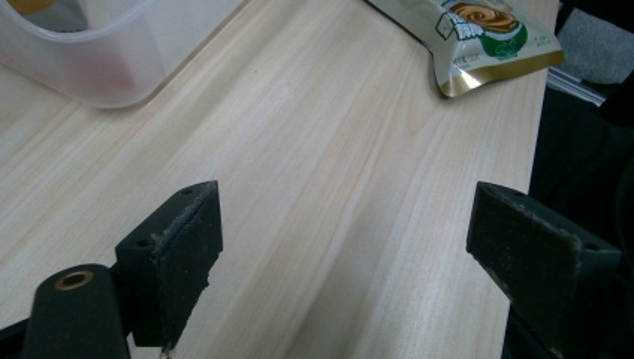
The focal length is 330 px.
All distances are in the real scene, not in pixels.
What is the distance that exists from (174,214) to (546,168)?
314mm

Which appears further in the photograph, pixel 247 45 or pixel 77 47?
pixel 247 45

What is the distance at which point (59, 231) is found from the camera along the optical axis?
13.0cm

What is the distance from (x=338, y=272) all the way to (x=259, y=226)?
40mm

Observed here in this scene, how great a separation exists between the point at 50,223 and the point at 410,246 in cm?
15.3

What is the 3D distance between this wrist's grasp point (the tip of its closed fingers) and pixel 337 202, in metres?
0.04

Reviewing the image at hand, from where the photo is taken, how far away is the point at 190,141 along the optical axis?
0.16 metres

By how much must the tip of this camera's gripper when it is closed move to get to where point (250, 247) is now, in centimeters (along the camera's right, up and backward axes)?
(-3.8, -2.1, -2.5)

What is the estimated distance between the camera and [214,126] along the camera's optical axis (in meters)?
0.16

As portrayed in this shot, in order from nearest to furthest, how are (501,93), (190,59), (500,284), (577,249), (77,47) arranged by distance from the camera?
(577,249), (500,284), (77,47), (190,59), (501,93)

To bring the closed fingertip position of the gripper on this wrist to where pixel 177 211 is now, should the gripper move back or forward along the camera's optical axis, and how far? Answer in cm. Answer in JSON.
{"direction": "back", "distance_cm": 3.9}

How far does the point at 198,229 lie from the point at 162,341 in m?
0.03

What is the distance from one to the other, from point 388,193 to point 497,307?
68 millimetres

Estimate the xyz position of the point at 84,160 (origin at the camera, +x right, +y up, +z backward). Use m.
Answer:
(-0.104, 0.008, -0.144)

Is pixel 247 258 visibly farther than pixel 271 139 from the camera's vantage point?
No

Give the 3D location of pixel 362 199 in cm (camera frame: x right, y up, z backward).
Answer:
(2.2, -1.0, -15.6)

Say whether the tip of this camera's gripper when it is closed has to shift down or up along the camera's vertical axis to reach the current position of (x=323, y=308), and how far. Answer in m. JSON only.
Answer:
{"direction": "down", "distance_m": 0.045}

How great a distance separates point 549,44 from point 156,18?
0.25 metres

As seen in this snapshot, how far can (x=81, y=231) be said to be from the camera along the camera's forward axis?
0.13m

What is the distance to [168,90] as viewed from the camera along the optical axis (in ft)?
0.55

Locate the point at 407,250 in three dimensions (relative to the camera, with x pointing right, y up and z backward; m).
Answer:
(0.041, -0.032, -0.148)

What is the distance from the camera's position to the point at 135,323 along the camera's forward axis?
6.5 cm

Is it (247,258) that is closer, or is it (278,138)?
(247,258)

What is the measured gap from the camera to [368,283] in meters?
0.14

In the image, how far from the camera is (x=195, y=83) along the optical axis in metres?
0.17

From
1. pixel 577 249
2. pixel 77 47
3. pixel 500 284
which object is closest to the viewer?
pixel 577 249

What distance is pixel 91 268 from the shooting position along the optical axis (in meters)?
0.06
